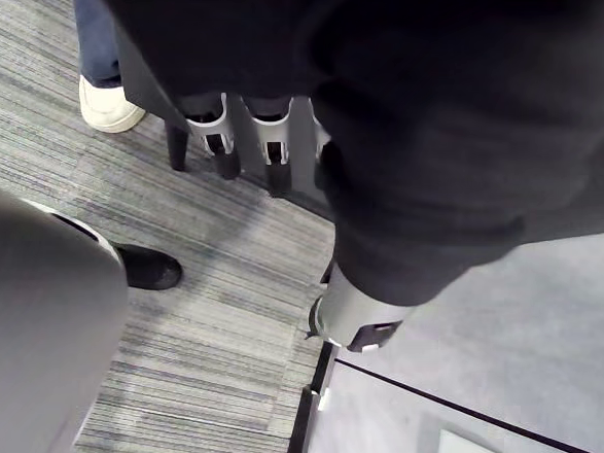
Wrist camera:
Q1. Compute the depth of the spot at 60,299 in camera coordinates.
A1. 6.1 inches

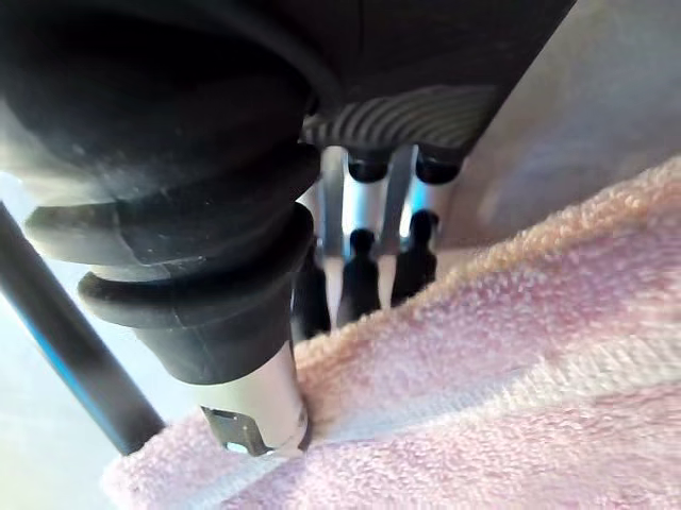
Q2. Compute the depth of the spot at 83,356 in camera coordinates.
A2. 5.4 inches

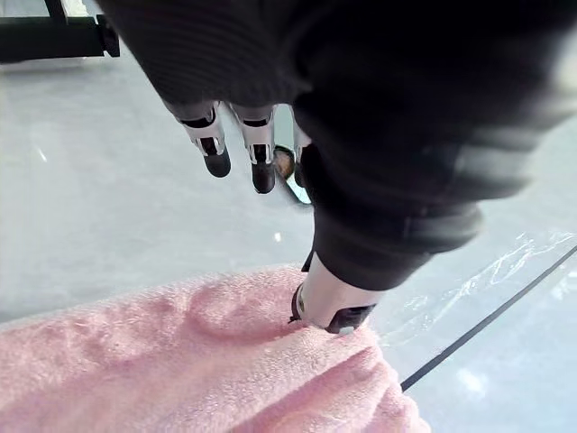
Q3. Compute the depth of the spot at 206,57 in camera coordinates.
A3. 2.9 inches

